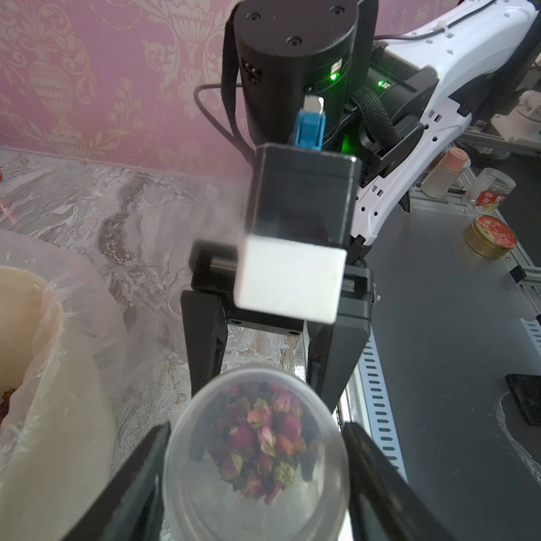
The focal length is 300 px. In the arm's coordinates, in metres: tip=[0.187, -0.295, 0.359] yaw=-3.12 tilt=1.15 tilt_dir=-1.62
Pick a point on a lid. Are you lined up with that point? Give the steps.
Lid: at (256, 450)
Where the gripper would land if lowered straight down: (257, 437)
Offset right in the image ≈ -0.001 m
Offset up in the image ≈ -0.004 m
Image right, in the arm's axes = (cos(yaw), sin(yaw)) = (cos(-3.12), sin(-3.12)) = (-1.000, -0.022)
Image up, in the arm's axes = (-sin(yaw), cos(yaw)) = (0.022, -1.000)
Move = offset right * image right + offset up * image up = -0.001 * (-1.000, -0.022) + (-0.004) * (0.022, -1.000) = (0.001, 0.004) m
Target = tip + move = (0.187, -0.295) + (0.001, 0.004) = (0.188, -0.291) m
Distance to move = sqrt(0.001^2 + 0.004^2) = 0.004 m
Lined up (within 0.02 m)? 0.004 < 0.02, so yes
